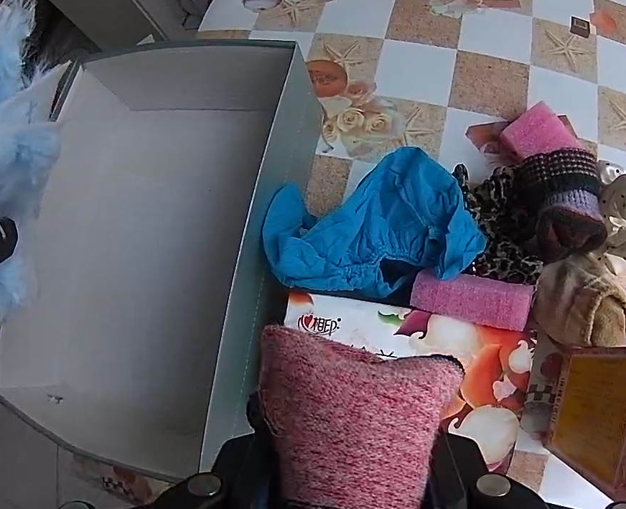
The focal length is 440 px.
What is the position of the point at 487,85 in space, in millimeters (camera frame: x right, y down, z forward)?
(145, -147, 338)

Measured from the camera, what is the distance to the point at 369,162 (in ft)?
1.133

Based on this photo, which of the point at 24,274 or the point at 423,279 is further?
the point at 423,279

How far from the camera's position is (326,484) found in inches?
2.90

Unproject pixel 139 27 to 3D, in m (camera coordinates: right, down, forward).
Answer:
(-0.485, -0.626, 1.039)

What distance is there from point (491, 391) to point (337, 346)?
17.7cm

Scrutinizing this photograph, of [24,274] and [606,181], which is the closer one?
[24,274]

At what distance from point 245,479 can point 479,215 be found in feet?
0.862

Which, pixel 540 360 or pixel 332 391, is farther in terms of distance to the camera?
pixel 540 360

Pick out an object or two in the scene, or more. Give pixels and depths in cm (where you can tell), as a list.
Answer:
- tissue pack (471, 362)
- checkered table (564, 13): 33.4 cm

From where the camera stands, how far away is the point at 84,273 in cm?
38.1

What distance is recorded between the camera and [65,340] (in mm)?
362

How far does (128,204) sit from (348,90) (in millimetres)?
221

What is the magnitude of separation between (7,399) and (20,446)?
1087mm

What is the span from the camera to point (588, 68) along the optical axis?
32.0cm

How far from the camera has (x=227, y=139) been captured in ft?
1.228

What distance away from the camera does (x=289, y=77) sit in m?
0.265

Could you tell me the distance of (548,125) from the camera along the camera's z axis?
0.966 ft
